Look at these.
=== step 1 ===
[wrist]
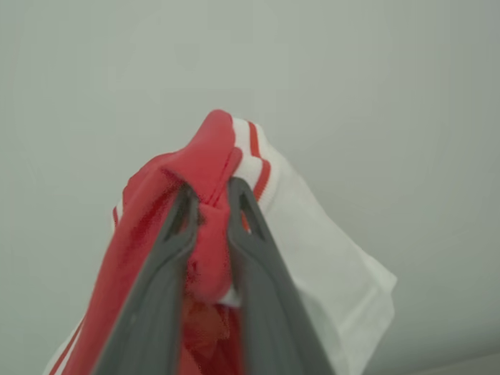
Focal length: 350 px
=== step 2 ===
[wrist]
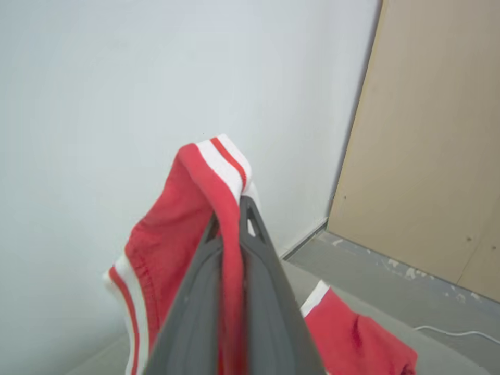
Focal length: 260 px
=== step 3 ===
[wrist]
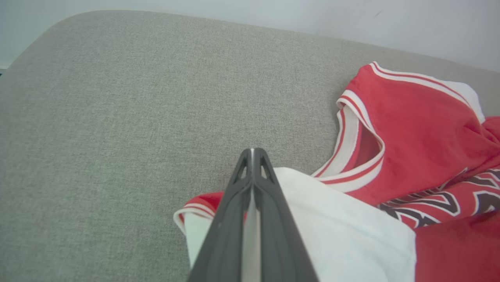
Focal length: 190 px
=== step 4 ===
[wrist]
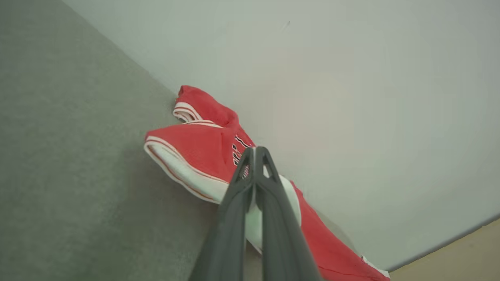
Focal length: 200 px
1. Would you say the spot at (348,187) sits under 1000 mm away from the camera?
Yes
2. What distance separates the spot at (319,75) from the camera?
506 mm
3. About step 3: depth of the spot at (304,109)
211 mm
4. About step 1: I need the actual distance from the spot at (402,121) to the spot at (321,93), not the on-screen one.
135 mm
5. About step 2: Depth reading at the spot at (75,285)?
387 mm
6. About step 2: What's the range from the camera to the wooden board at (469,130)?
883 mm
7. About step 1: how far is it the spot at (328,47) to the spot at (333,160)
156 mm
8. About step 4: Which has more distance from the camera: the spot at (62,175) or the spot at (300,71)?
The spot at (300,71)
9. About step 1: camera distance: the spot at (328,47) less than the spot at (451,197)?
Yes
